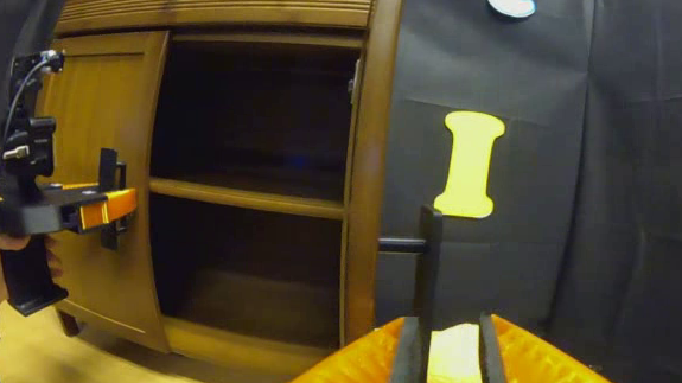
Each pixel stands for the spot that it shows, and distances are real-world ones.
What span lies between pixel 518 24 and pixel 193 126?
3.057ft

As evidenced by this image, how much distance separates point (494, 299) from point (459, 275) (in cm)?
14.9

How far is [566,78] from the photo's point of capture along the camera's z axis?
0.922 m

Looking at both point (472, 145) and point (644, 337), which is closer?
point (644, 337)

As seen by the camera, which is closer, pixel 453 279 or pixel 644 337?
pixel 644 337

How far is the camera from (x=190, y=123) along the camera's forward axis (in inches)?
30.88

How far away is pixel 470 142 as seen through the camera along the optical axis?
38.44 inches

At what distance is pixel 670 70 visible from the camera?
1.932ft

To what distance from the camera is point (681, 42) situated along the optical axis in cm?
54.2

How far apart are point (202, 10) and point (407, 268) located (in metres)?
0.820

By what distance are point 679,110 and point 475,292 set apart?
0.805m

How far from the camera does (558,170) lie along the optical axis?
96.5 centimetres

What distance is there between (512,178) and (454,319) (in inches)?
20.69

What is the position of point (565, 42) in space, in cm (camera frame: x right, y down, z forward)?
(65.4, -50.7, 90.6)

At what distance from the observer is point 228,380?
58.2 cm

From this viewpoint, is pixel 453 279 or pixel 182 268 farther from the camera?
pixel 453 279

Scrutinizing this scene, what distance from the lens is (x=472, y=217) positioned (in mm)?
1009

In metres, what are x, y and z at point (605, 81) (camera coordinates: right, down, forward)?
(0.737, -0.348, 0.838)

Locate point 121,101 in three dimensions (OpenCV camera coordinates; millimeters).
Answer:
(-314, -123, 451)

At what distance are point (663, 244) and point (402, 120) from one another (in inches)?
29.93

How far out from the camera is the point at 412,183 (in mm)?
1019
